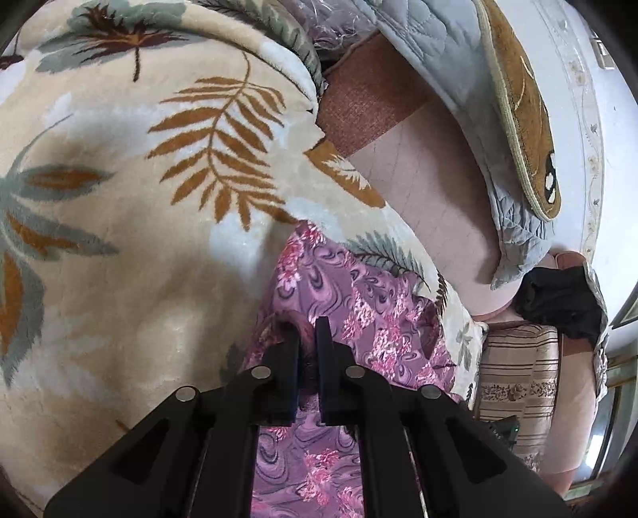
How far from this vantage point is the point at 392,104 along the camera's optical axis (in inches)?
9.29

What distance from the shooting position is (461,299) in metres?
0.518

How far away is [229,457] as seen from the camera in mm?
42

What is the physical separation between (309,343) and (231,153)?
141 millimetres

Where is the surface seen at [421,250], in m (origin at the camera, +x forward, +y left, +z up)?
(0.374, -0.187, 0.018)

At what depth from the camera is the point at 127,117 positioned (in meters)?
0.106

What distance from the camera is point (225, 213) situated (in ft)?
0.506

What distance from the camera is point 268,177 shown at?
185mm

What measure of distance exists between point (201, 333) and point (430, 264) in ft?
1.253

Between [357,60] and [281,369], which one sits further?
[357,60]

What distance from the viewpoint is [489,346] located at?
2.075 ft

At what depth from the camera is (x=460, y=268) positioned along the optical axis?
432mm

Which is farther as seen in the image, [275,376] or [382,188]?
[382,188]

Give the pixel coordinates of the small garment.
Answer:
(351, 295)

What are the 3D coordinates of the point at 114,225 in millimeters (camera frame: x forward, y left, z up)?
(102, 105, 19)

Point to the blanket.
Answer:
(140, 199)

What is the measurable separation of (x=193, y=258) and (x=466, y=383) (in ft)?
2.107

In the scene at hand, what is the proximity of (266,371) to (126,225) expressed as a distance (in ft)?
0.353

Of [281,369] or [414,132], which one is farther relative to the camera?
[414,132]
